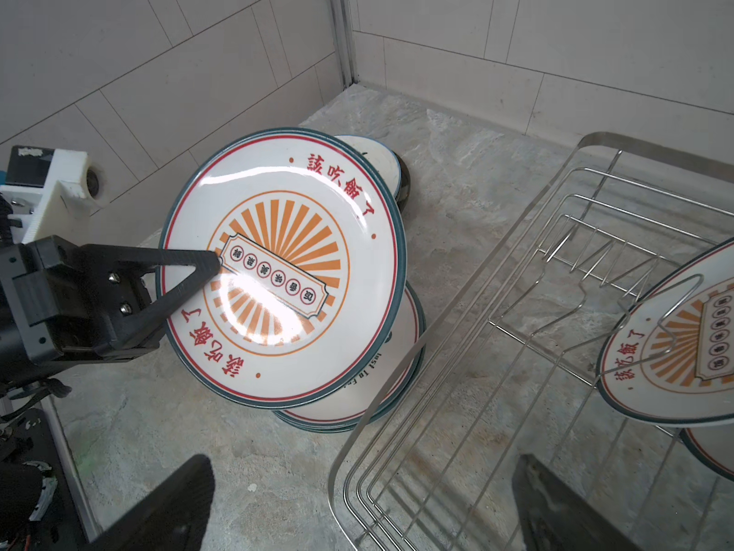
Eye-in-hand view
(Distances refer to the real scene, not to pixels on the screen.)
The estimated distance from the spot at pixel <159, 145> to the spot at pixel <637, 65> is 0.69 m.
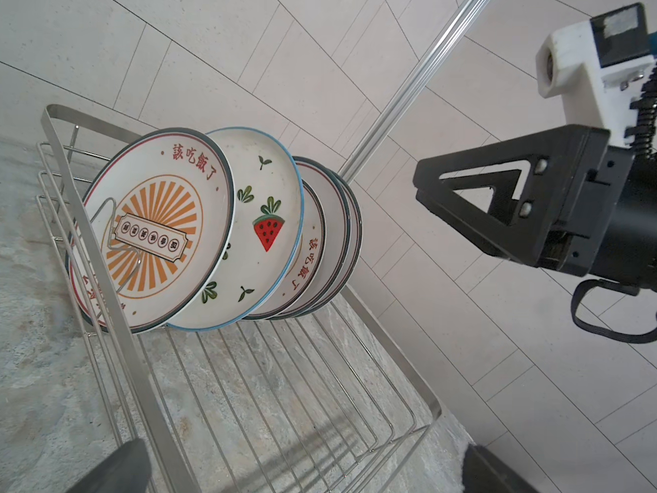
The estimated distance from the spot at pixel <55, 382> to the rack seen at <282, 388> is 0.23 m.
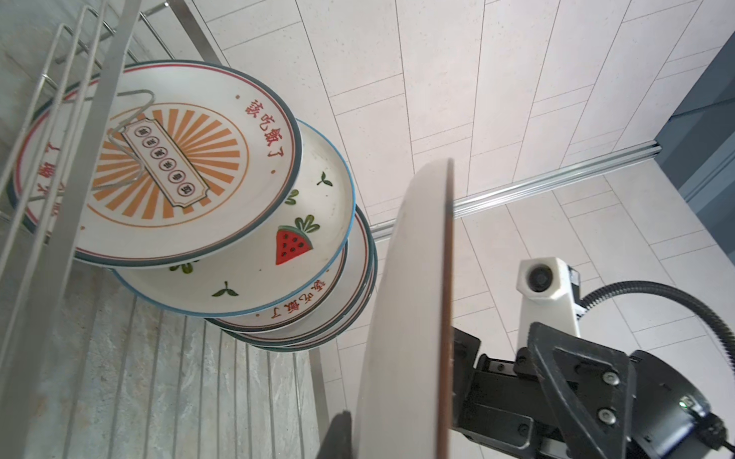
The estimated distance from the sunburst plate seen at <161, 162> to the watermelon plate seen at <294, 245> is 0.11 m.
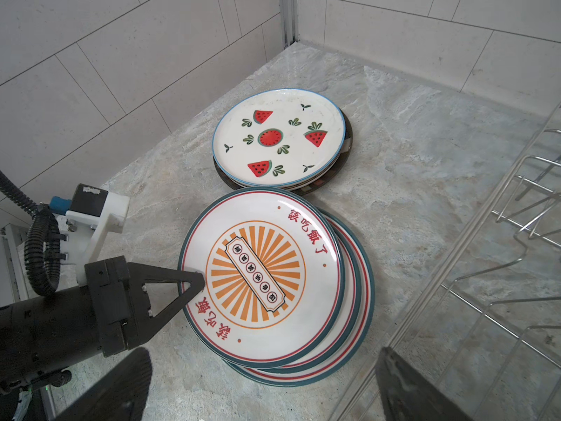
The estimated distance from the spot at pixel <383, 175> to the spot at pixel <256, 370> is 0.30 m.
